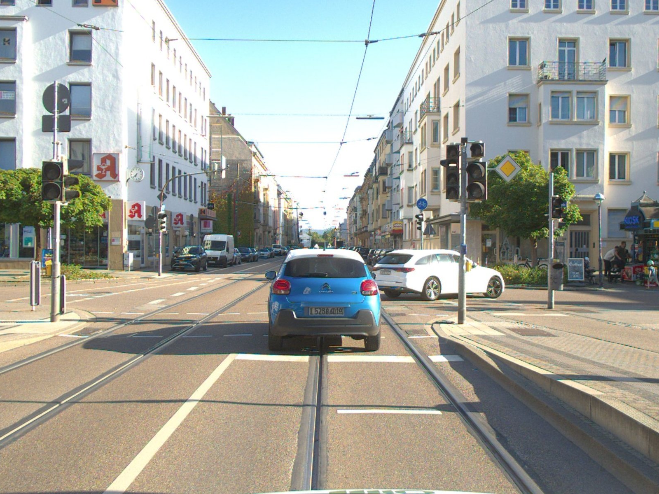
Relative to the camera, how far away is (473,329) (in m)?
12.4

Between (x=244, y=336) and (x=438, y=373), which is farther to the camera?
(x=244, y=336)

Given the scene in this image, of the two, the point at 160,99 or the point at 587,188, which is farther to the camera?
the point at 160,99

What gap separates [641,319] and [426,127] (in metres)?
35.7

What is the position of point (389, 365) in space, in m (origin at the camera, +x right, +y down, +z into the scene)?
(0.78, 1.48, 8.72)

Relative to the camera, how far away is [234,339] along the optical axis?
1116 centimetres

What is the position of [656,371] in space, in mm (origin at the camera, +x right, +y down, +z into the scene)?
(3562, 1287, 7154)

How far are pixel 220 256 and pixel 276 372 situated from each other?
142 feet

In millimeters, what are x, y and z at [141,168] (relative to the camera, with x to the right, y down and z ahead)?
(-11972, -4790, 42668)

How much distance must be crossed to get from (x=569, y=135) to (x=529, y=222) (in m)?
11.5

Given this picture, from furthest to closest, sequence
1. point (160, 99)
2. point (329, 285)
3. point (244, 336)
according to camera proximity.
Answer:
point (160, 99) > point (244, 336) > point (329, 285)

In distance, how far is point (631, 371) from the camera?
703 centimetres

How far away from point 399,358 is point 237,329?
4312 mm

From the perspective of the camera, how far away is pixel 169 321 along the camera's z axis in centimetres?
1385

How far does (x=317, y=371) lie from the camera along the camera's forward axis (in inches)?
340

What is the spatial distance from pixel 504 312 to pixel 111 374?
1045 cm

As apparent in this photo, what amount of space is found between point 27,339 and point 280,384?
5134 mm

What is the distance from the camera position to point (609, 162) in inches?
1700

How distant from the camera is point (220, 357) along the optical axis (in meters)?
9.31

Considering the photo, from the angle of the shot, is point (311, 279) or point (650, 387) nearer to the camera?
point (650, 387)

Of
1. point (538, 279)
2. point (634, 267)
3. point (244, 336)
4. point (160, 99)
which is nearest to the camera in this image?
point (244, 336)

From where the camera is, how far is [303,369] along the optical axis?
858cm

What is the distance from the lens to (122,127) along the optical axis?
39030 millimetres
